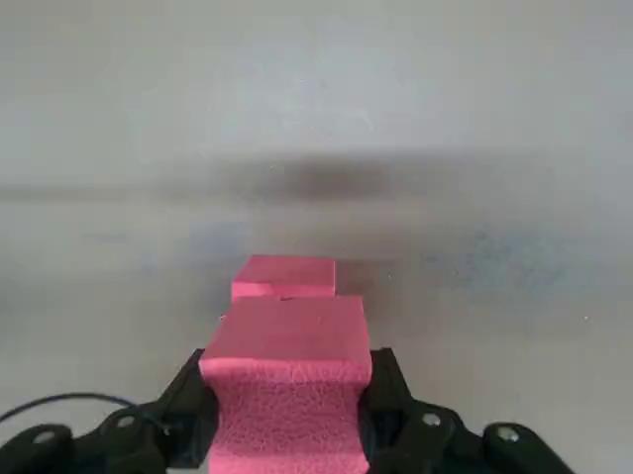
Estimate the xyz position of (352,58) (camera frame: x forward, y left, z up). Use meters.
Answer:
(0.250, -0.023, 0.116)

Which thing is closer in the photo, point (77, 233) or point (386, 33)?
point (386, 33)

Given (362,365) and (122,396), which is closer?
(362,365)

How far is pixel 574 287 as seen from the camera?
28.2 cm

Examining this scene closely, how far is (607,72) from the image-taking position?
0.809ft

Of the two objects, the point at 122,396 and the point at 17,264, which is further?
the point at 122,396

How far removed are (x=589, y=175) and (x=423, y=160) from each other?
116 mm

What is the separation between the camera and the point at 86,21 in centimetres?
25.1

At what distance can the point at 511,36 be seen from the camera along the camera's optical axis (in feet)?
0.799

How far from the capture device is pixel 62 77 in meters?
0.259

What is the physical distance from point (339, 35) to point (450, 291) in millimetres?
195

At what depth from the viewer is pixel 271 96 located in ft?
0.844

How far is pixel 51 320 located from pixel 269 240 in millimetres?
189

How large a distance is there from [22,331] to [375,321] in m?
0.282

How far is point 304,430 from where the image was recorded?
0.121 metres

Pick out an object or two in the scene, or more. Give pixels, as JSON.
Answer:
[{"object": "block", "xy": [286, 341]}]

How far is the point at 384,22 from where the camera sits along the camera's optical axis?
0.244 m

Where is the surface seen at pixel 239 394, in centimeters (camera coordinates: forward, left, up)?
(11.8, 2.4, -4.9)
